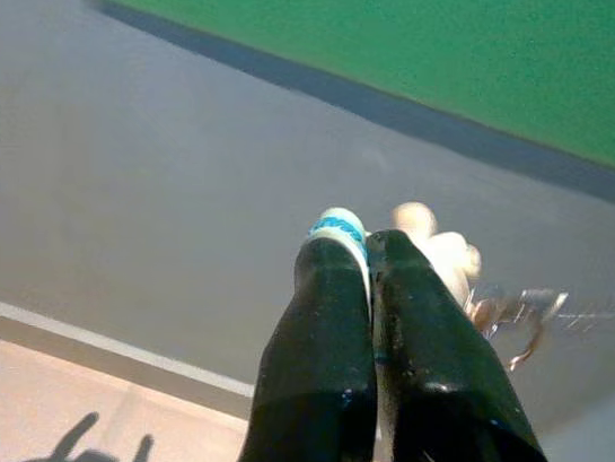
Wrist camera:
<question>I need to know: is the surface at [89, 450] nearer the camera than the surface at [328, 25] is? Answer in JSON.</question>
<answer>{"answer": false}</answer>
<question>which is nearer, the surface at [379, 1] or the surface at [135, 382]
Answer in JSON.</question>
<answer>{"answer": "surface at [379, 1]"}</answer>
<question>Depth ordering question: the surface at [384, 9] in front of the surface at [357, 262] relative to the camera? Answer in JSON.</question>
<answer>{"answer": false}</answer>
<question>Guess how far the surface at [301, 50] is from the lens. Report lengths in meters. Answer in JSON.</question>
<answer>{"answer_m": 0.318}</answer>
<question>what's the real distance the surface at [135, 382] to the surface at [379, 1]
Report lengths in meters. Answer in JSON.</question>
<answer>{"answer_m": 0.747}</answer>
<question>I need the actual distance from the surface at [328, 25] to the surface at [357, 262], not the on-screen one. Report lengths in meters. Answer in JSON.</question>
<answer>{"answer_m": 0.259}</answer>
